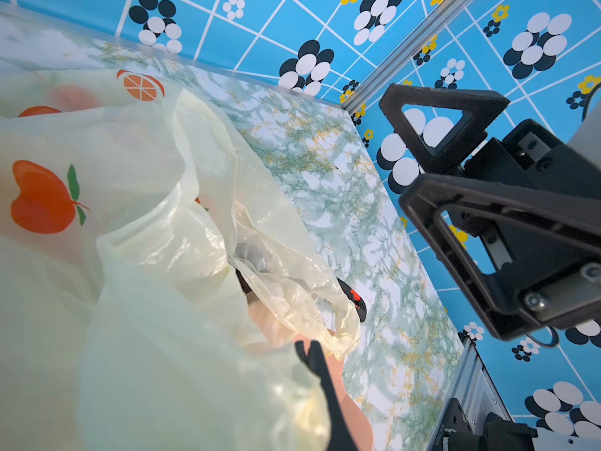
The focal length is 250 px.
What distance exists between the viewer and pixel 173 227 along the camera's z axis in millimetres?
114

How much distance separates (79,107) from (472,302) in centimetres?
33.5

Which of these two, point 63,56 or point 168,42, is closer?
point 63,56

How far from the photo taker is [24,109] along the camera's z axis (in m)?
0.218

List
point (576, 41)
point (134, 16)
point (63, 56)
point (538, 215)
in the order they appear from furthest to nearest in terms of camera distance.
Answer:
point (576, 41) > point (134, 16) > point (63, 56) > point (538, 215)

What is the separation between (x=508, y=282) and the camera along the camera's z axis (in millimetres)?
108

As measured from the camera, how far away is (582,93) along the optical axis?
47.7 centimetres

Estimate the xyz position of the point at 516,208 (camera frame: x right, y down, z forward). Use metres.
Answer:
(0.078, -0.006, 0.089)

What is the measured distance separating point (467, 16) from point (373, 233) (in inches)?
21.21

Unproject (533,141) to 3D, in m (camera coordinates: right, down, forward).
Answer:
(0.137, -0.046, 0.142)

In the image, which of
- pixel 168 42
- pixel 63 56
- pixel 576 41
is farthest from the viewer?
pixel 576 41

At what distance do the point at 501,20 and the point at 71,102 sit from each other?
2.630ft

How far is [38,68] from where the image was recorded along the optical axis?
0.906 feet

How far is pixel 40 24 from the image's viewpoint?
295 millimetres

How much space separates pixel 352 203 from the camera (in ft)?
1.921

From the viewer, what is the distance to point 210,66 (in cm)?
47.2

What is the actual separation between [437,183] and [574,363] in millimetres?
797

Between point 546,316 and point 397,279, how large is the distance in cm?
50.8

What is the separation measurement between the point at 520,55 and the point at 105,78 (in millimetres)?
764

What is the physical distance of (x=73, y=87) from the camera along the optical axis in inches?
9.02

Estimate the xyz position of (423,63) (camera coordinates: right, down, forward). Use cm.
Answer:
(33.3, -41.1, 65.4)

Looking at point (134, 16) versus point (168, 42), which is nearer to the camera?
point (134, 16)
